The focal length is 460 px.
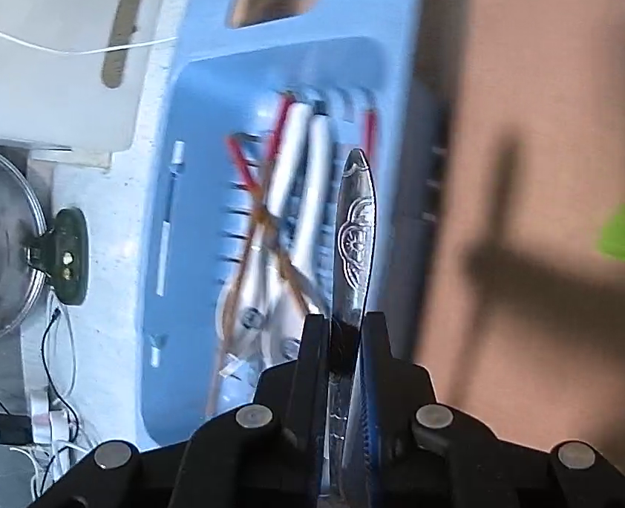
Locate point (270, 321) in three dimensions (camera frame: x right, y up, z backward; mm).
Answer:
(-27, -43, -287)

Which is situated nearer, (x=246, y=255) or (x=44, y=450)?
(x=246, y=255)

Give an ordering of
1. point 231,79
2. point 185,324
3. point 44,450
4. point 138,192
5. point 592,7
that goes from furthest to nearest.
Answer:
point 44,450 > point 138,192 > point 185,324 > point 231,79 > point 592,7

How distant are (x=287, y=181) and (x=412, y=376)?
0.205 metres

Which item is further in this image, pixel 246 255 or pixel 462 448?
pixel 246 255

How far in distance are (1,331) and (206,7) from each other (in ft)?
1.996

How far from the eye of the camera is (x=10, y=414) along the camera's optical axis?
59.8cm

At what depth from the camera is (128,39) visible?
0.434m

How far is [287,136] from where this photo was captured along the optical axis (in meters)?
0.283

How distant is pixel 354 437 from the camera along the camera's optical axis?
5.14 inches

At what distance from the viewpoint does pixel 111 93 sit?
17.18 inches

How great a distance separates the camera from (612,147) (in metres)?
0.158

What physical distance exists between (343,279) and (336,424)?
0.043 metres

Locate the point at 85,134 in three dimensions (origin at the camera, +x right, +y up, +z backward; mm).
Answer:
(-240, 119, -428)

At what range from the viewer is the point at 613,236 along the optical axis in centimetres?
15.5

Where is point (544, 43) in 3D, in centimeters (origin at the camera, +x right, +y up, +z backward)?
(10.6, 9.5, -17.5)

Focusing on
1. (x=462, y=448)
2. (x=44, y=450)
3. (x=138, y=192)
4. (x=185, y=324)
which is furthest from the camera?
(x=44, y=450)

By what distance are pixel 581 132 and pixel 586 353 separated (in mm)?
95

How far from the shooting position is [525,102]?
18.5 centimetres

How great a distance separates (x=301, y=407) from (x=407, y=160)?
13.6 centimetres

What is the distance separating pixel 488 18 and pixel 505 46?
0.063 ft

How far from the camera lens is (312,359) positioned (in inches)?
4.04
